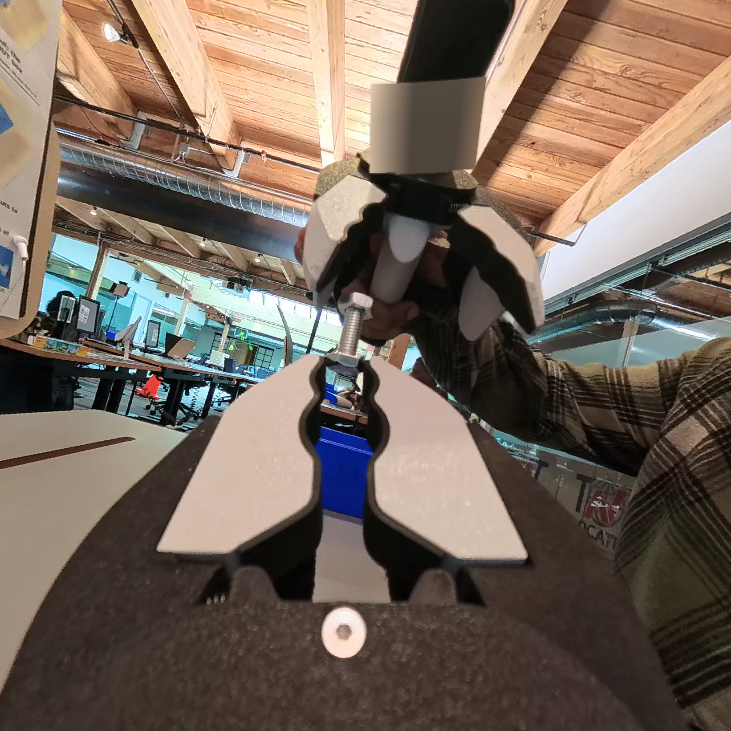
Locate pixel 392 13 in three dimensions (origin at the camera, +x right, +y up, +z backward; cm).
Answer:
(15.6, 230.6, -253.0)

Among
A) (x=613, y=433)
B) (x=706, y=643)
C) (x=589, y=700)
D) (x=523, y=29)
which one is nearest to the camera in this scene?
(x=589, y=700)

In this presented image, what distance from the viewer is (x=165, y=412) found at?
3.908 meters

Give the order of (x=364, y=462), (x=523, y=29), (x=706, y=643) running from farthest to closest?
(x=523, y=29), (x=364, y=462), (x=706, y=643)

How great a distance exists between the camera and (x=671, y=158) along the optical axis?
2640 mm

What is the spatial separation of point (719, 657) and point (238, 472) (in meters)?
0.360

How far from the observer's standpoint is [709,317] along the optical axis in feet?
11.970

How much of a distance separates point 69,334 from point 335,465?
335.1 cm

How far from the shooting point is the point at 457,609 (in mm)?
51

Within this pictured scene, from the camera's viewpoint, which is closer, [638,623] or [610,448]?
[638,623]

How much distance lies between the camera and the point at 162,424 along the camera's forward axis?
3906 mm

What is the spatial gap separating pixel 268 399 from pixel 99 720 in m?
0.069

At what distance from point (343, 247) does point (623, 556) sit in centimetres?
38.1

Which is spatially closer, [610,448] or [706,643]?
[706,643]

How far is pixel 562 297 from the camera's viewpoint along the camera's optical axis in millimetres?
3538

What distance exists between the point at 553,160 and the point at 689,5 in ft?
4.078

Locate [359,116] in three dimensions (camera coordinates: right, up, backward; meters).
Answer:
(-0.083, 2.273, -3.457)

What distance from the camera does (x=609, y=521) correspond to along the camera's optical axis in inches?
103.07

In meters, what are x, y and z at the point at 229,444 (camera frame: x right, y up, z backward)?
(-0.033, -0.019, -0.082)

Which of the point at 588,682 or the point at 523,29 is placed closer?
the point at 588,682

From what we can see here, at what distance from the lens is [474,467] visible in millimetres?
81

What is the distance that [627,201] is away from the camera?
10.025 ft

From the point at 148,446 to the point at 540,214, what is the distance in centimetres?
454.6
